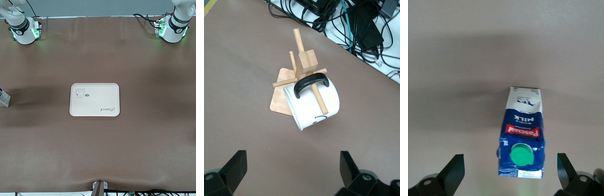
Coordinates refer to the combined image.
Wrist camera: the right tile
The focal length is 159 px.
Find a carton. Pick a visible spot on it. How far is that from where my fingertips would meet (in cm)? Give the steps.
Where the fingertips would meet: pixel (510, 156), depth ≈ 16.4 cm
Carton: pixel (522, 134), depth ≈ 24.9 cm
Ahead = object depth − fingertip depth = 24.9 − 16.4 = 8.5 cm
Right of the fingertips ≈ 1.3 cm
Down from the fingertips ≈ -0.3 cm
Straight-line distance = √(ahead² + right² + down²) = √(8.5² + 1.3² + (-0.3)²) = 8.6 cm
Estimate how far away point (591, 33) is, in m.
0.349
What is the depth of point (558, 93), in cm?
41.1
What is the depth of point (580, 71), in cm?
38.6
